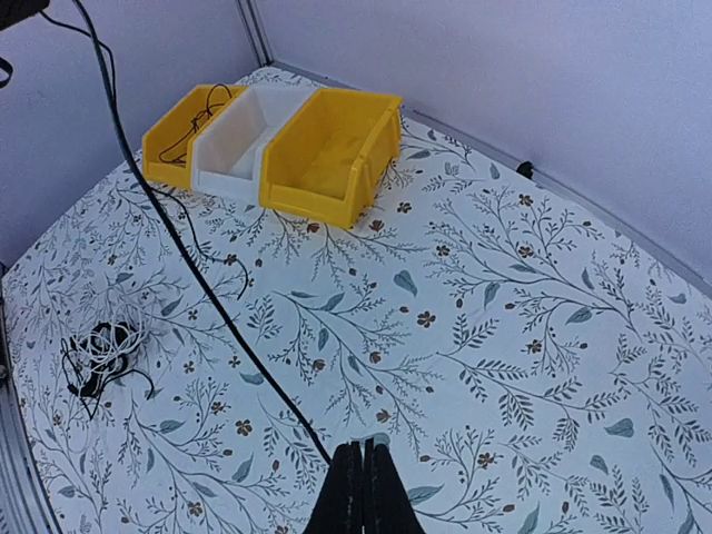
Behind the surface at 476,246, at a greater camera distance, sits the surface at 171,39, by 202 mm.
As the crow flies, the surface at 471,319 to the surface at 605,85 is 283 mm.
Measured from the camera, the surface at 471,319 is 347 mm away.
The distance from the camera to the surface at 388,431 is 302 mm.
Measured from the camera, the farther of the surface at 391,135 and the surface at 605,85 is the surface at 391,135.
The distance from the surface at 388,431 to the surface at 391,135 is 328 mm.
